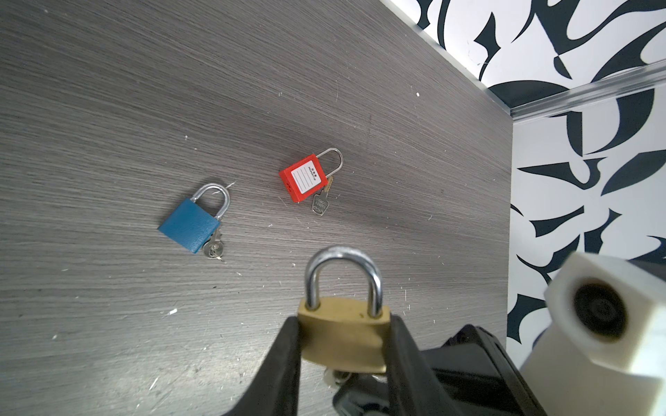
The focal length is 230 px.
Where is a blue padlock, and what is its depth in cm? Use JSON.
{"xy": [190, 226], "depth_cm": 21.6}
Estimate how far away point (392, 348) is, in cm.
7.8
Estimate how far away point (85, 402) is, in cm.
18.5
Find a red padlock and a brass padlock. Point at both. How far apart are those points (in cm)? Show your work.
Red padlock: pixel (304, 178), depth ≈ 27.4 cm
Brass padlock: pixel (345, 325), depth ≈ 8.5 cm
Gap across the image ≈ 8.0 cm
Depth gap = 27.4 - 8.5 = 18.9 cm
Distance = sqrt(gap across the image^2 + depth gap^2) = sqrt(8.0^2 + 18.9^2) = 20.5 cm
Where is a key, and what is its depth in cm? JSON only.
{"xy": [320, 201], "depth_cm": 30.5}
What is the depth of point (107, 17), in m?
0.201
